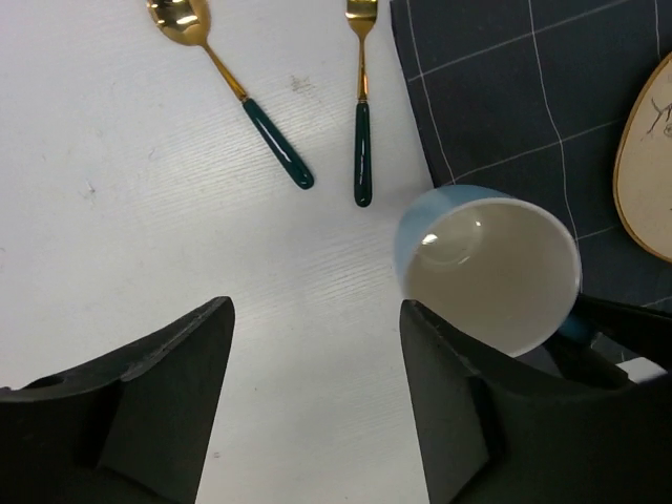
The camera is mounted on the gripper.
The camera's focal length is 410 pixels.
To avoid the placemat at 526,86, the gripper should sidestep left.
Side of the gold fork at 362,20 the gripper is on (as seen in the image): left
In the image, the sideways direction away from the green-handled utensil at 183,20 for the gripper is right.
